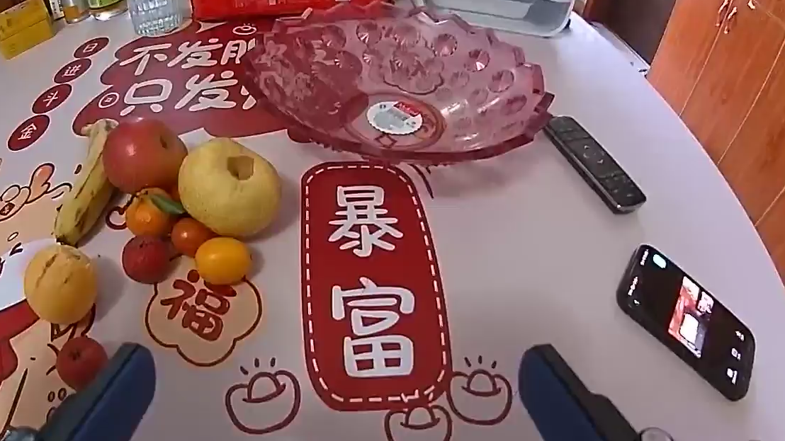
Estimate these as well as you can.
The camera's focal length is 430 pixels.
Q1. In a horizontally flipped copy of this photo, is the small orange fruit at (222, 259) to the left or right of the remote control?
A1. right

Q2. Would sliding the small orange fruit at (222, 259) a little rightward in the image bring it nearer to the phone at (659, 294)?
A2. yes

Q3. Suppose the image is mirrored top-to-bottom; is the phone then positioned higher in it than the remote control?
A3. yes

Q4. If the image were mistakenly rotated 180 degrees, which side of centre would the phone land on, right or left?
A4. left

